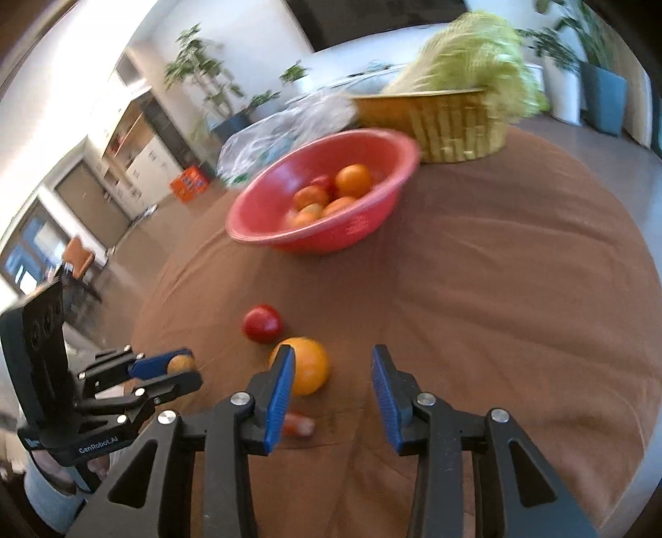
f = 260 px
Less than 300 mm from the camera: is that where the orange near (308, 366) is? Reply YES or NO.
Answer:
YES
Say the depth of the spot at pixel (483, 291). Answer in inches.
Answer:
5.9 in
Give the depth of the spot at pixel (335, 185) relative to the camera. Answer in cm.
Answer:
27.6 cm
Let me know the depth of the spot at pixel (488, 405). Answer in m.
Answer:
0.108 m
